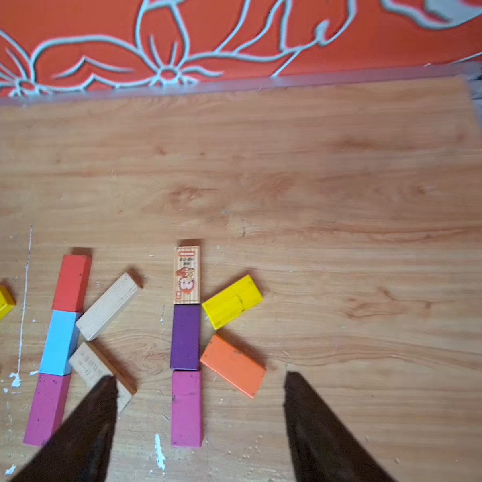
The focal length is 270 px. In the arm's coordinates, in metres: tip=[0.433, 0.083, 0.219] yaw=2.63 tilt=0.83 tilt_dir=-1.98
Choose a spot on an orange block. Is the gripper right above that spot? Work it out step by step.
Orange block: pixel (232, 365)
Spot straight below the gripper: (226, 360)
Error right in the image: about 0.006 m
Error up in the image: about -0.005 m
Image right, in the arm's axes = (cos(yaw), sin(yaw)) = (cos(2.63), sin(2.63)) = (-0.872, 0.490)
Image up, in the arm's axes = (-sin(yaw), cos(yaw)) = (-0.490, -0.872)
Move = error right * image right + error up * image up = 0.006 * (-0.872, 0.490) + (-0.005) * (-0.490, -0.872) = (-0.003, 0.007) m
Goal = tip + move = (0.433, 0.083) + (-0.003, 0.007) = (0.430, 0.090) m
Distance to move = sqrt((-0.003)^2 + 0.007^2) = 0.008 m
Lined up (within 0.02 m)? 0.008 < 0.02, so yes
